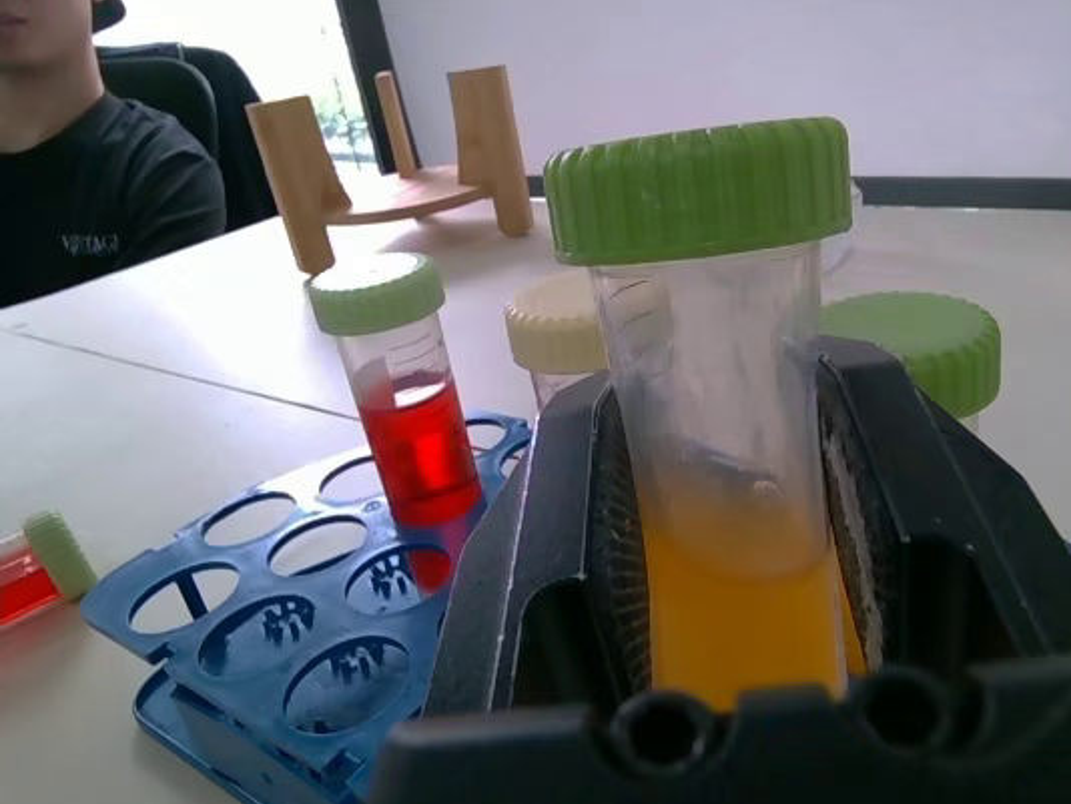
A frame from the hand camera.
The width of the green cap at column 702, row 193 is 12 mm.
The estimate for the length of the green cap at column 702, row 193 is 31 mm.
